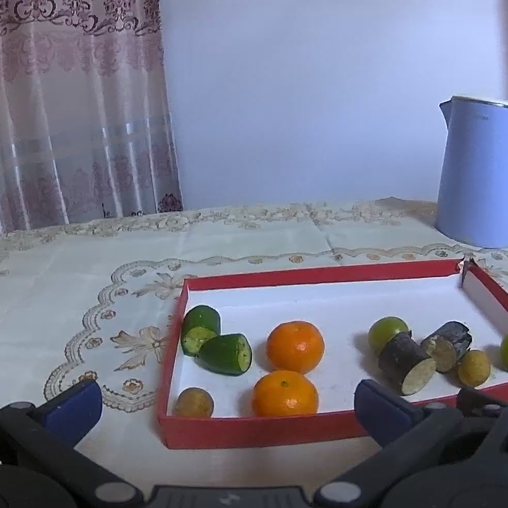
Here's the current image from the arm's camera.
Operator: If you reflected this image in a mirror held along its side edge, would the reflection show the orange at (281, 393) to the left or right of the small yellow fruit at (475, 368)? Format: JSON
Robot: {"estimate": "right"}
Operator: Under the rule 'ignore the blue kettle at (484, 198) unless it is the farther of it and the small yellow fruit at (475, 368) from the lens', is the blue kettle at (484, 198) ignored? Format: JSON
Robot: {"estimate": "no"}
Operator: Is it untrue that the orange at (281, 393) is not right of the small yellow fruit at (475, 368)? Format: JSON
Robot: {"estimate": "no"}
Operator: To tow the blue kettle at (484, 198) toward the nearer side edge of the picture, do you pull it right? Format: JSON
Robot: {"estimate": "yes"}
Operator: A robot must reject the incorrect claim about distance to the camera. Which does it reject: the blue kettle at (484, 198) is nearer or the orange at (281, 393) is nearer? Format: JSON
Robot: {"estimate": "the blue kettle is nearer"}
